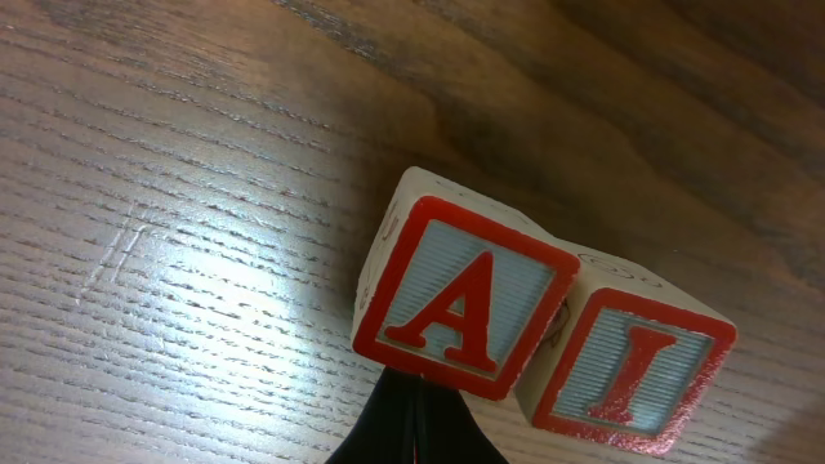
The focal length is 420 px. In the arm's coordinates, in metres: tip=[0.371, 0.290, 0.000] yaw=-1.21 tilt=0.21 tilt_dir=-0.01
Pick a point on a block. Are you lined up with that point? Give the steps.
Block: at (625, 362)
Spot straight below the gripper: (405, 361)
Gap right in the picture ≈ 0.036 m
Gap up in the picture ≈ 0.017 m
Picture right, in the arm's axes = (cos(yaw), sin(yaw)) = (cos(-1.21), sin(-1.21)) = (0.353, -0.936)
Picture up, in the arm's axes = (-sin(yaw), cos(yaw)) = (0.936, 0.353)
Move = gap right × picture right + gap up × picture up = 0.036 × (0.353, -0.936) + 0.017 × (0.936, 0.353) = (0.029, -0.028) m
New position = tip + move = (0.371, 0.290) + (0.029, -0.028) = (0.400, 0.262) m
Length of the move = √(0.029² + (-0.028)²) = 0.040 m
Lined up (within 0.02 m)? 0.040 ≥ 0.02, so no
